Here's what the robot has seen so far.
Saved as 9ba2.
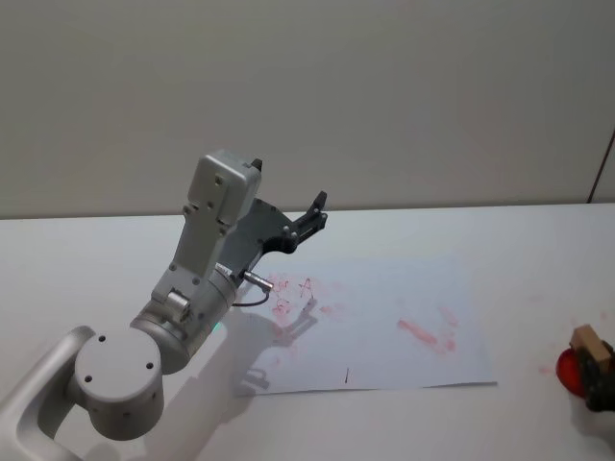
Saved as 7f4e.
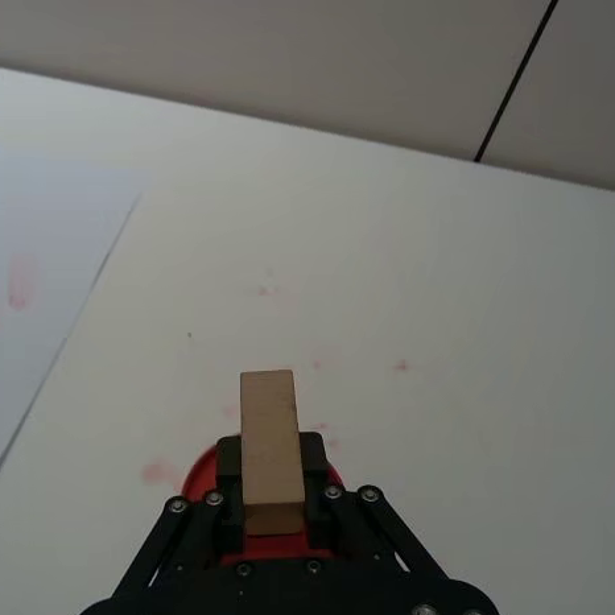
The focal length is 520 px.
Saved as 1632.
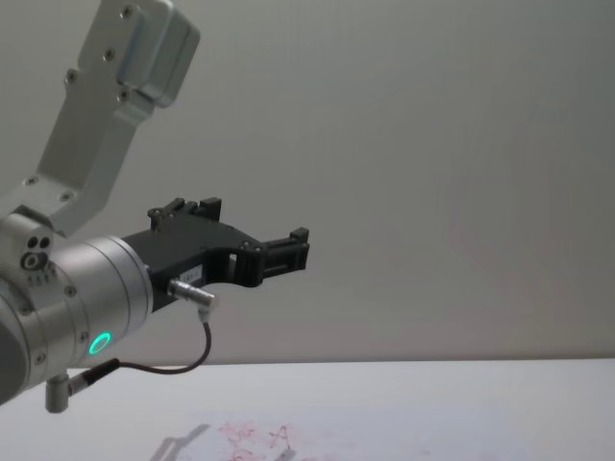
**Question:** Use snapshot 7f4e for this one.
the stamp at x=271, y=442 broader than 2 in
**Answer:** no

